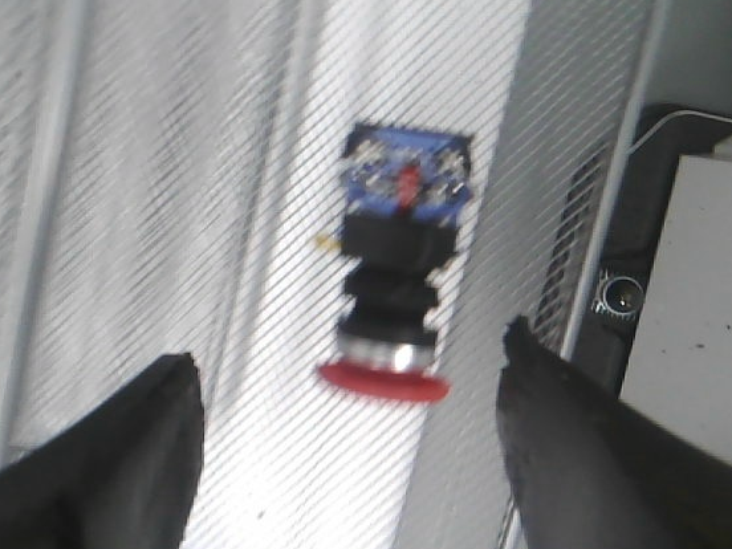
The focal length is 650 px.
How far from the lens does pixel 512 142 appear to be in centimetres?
28.6

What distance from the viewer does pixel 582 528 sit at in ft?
0.29

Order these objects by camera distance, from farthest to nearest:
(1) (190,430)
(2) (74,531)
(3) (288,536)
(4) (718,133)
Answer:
(4) (718,133) > (3) (288,536) > (1) (190,430) > (2) (74,531)

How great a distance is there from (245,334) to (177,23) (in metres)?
0.14

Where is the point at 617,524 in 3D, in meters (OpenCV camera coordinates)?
(0.029, 0.029, 0.079)

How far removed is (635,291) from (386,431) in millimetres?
778

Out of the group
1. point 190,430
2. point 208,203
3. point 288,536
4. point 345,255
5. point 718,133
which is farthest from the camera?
point 718,133

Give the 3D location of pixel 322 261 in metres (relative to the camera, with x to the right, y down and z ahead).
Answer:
(-0.020, -0.006, 0.296)

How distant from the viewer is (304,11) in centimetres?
28.3

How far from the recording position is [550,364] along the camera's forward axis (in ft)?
0.34

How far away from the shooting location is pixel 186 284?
0.30 m

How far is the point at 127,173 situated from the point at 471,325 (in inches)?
6.67

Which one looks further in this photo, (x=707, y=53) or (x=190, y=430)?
(x=707, y=53)

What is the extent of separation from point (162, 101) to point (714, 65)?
1.02 m

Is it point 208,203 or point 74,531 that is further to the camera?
point 208,203

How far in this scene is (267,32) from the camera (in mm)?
285

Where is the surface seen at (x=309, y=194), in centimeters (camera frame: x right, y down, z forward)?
(-2.6, -3.6, 29.2)

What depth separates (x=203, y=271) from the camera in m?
0.30

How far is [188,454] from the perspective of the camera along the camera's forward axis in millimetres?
103

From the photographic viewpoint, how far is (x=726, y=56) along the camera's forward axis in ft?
3.40

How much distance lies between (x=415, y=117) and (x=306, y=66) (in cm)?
5.4

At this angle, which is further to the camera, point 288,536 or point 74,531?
point 288,536

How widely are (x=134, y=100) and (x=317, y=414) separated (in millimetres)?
165
